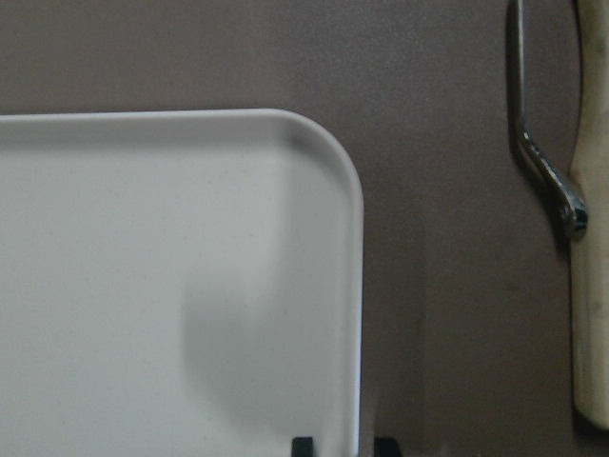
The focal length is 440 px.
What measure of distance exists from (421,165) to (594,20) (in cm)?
6.8

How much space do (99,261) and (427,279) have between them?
4.82 inches

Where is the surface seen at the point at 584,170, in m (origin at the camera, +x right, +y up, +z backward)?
(0.086, 0.017, -0.135)

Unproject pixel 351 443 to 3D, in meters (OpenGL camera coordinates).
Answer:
(0.016, -0.074, -0.151)

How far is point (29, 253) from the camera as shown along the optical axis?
0.571 feet

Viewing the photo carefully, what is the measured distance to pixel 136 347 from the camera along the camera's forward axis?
0.543 ft

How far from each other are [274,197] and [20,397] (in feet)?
0.419

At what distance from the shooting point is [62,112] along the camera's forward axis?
176 mm

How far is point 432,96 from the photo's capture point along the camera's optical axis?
0.496ft

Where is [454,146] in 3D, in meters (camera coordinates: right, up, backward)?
(0.050, 0.027, -0.149)

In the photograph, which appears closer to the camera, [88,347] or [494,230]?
[494,230]

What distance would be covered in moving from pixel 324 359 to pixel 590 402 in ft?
0.272

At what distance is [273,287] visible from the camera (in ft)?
0.520

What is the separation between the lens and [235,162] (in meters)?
0.163

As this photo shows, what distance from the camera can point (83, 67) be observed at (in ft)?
0.575

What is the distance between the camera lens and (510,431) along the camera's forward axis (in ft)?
0.470

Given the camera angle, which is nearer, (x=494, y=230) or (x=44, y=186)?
(x=494, y=230)

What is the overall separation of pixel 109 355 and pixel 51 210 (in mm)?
61

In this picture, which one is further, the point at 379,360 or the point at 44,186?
the point at 44,186

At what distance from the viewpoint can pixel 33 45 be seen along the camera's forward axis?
18.0 centimetres
